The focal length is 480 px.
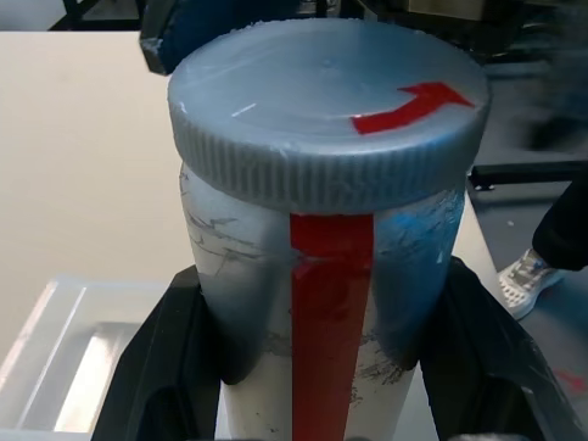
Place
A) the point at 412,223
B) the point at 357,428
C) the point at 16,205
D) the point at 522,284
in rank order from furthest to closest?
the point at 522,284
the point at 16,205
the point at 357,428
the point at 412,223

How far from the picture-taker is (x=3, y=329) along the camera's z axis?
0.887 ft

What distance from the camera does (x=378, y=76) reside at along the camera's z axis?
7.8 cm

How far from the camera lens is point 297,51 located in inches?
3.37

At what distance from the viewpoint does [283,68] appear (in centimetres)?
8.1

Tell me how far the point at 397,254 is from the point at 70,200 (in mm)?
355

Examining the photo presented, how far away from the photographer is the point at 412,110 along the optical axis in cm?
7.0

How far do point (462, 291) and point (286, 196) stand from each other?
0.05 metres

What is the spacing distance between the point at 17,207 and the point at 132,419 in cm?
35.0

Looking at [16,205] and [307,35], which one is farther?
[16,205]

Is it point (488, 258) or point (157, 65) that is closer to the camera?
point (157, 65)

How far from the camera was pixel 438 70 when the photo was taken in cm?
7.9

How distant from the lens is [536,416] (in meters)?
0.07

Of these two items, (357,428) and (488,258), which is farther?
(488,258)

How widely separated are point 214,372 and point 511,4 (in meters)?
0.11

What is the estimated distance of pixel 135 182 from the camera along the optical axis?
1.313ft

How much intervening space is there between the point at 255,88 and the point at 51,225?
0.32 m

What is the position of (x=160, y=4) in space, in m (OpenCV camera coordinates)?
(-0.026, -0.042, 0.096)

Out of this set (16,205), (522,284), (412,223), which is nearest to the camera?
(412,223)

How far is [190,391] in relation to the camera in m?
0.08

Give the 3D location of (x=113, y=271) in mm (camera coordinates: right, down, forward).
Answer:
(-120, 34, 315)

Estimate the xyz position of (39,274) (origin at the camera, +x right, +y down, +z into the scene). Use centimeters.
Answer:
(-16.7, 3.6, 30.7)
